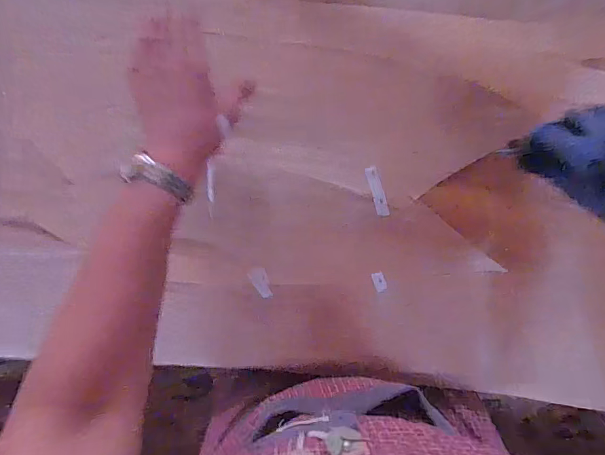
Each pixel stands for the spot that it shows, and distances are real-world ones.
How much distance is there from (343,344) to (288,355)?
0.228 ft

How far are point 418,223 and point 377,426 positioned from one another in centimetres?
25.9

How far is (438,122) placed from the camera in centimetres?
44.6

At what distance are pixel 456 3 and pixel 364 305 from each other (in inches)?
14.45

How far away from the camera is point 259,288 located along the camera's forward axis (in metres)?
0.48

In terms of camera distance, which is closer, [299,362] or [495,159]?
[495,159]

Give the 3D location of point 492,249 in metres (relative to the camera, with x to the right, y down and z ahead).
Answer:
(0.226, 0.026, 0.473)

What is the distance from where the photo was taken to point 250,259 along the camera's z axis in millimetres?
477

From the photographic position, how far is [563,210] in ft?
1.46

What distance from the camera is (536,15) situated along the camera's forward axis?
471mm

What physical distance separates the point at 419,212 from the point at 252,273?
0.21 meters

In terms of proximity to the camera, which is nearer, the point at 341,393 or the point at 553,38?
the point at 341,393

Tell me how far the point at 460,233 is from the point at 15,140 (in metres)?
0.54

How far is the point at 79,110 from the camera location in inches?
20.58

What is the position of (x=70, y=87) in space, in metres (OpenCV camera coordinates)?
(-0.302, -0.182, 0.514)

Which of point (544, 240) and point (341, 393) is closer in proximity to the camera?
point (341, 393)

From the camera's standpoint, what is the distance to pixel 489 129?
441mm

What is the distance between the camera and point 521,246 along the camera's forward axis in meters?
0.47

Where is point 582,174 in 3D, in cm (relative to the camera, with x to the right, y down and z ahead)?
(25.5, -4.8, 36.3)

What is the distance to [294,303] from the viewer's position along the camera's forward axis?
0.49 metres

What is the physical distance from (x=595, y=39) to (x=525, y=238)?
0.855 ft
